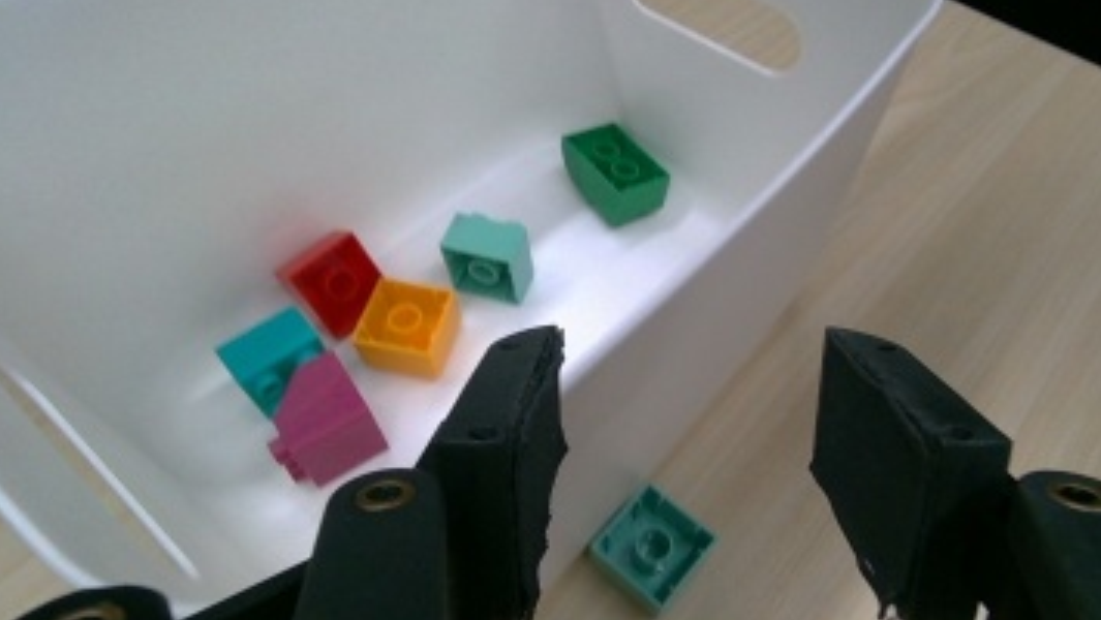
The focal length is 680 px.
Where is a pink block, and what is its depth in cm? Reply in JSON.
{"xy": [333, 435], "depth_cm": 22.7}
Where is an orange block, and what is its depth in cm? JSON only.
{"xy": [410, 320], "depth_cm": 27.0}
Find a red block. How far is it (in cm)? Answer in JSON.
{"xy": [327, 277], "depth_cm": 26.6}
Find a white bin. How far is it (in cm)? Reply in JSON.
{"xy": [221, 119], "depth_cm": 22.4}
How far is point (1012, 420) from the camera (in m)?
0.289
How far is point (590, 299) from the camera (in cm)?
30.2
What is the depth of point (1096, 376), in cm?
30.3
